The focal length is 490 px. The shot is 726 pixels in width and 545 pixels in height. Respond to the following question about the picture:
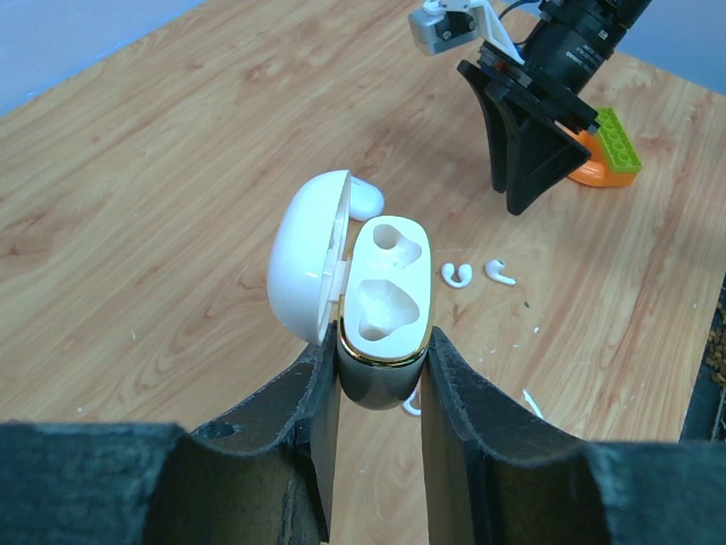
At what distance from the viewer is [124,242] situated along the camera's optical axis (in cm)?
44.8

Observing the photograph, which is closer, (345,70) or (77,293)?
(77,293)

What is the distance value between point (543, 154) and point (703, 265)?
0.23 metres

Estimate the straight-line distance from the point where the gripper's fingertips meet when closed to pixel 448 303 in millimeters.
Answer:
292

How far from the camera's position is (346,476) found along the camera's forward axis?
1.152ft

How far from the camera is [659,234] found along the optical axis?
0.49 meters

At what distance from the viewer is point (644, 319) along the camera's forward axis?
1.427ft

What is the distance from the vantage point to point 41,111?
0.53 metres

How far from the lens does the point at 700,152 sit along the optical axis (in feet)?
1.85

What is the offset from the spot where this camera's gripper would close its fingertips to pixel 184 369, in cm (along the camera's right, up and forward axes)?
(-14.5, -5.7, 23.8)

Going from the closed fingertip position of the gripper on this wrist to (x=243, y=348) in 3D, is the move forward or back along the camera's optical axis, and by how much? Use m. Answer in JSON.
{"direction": "forward", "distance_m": 0.250}

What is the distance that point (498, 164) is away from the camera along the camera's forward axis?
17.08 inches

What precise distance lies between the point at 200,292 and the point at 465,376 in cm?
36.0

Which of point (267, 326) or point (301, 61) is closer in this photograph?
point (267, 326)

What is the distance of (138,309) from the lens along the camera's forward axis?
413mm

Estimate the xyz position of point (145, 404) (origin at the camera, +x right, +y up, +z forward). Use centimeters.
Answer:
(-16.1, -9.9, 37.1)

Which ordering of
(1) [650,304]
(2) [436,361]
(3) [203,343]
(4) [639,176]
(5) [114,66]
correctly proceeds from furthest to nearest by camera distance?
(5) [114,66], (4) [639,176], (1) [650,304], (3) [203,343], (2) [436,361]

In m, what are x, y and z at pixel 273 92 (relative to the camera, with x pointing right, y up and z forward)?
(-0.102, 0.207, 0.571)

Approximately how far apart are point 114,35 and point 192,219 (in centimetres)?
28.7

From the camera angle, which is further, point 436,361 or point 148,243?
point 148,243

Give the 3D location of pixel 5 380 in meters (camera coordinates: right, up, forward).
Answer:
(-0.266, -0.081, 0.375)

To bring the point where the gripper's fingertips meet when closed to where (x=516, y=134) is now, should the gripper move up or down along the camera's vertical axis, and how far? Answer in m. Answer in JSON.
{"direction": "up", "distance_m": 0.123}

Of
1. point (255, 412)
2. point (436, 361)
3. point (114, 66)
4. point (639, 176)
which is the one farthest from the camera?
point (114, 66)

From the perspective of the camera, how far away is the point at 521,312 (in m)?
0.43

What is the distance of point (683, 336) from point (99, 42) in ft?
2.27

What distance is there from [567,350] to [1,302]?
1.549ft

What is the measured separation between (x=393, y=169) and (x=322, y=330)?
1.385 ft
